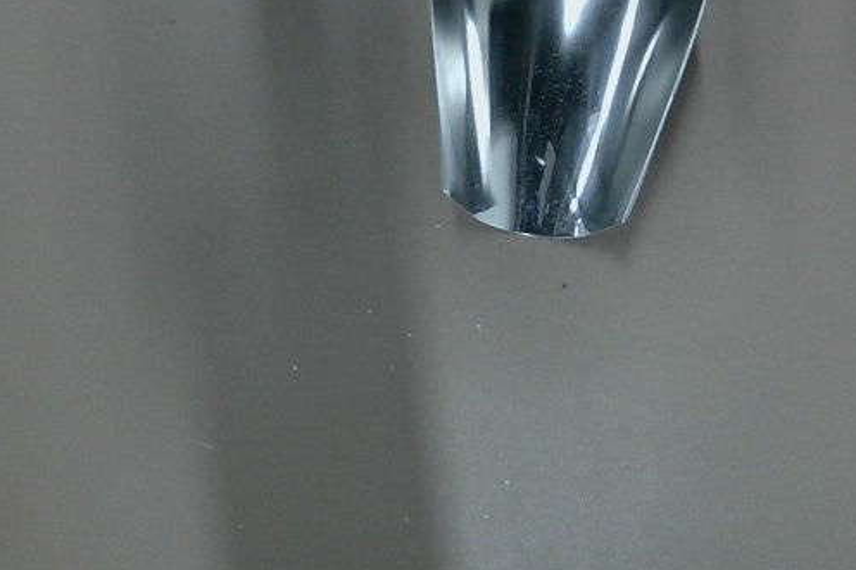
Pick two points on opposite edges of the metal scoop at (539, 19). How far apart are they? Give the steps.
Real size ≈ 9.3 cm
Edge pixels: (434, 19), (699, 19)
Size in pixels = 699 - 434 = 265 px
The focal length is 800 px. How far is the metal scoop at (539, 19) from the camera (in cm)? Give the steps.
Depth = focal length × real size / size in pixels = 800 × 9.3 / 265 = 28.1 cm
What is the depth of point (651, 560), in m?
0.319
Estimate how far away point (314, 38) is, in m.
0.313
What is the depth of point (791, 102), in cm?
31.2
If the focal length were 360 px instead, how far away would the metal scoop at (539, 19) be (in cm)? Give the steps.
Depth = focal length × real size / size in pixels = 360 × 9.3 / 265 = 12.6 cm
